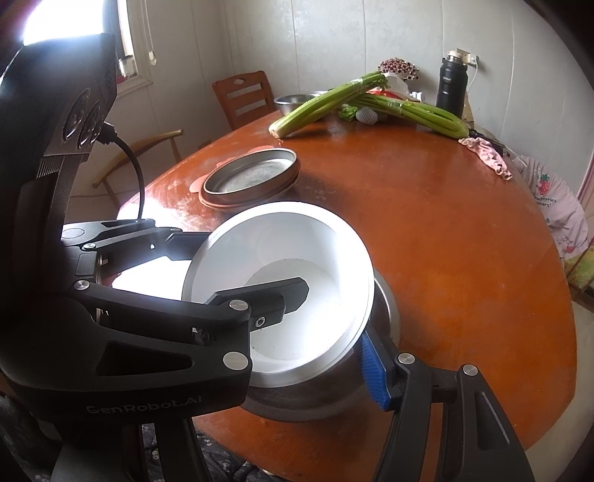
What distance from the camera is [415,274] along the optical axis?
0.22m

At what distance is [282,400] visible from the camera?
121 millimetres

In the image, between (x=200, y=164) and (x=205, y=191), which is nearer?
(x=205, y=191)

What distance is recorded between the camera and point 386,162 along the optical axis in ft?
1.29

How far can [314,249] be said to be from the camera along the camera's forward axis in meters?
0.15

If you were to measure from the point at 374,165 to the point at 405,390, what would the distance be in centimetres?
40.2

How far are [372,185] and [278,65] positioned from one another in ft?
4.13

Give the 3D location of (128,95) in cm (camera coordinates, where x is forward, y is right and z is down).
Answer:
(67.0, -77.5, -74.9)

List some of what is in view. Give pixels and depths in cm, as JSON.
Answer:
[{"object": "steel bowl", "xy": [382, 315], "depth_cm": 15.3}, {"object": "steel pan", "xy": [253, 174], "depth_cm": 34.0}, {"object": "white bowl", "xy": [297, 260], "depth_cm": 16.1}]

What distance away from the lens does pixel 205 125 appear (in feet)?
3.89

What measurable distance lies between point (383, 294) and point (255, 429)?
0.15m

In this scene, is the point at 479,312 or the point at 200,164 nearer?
the point at 479,312

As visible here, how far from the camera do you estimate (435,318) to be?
18.6 centimetres

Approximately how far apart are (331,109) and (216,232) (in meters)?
0.52

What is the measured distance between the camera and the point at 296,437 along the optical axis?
0.13m

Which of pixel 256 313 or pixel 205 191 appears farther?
pixel 205 191

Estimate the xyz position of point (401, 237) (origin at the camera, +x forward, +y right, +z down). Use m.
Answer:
(0.260, 0.134, -0.020)

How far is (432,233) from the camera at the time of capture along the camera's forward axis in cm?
26.0
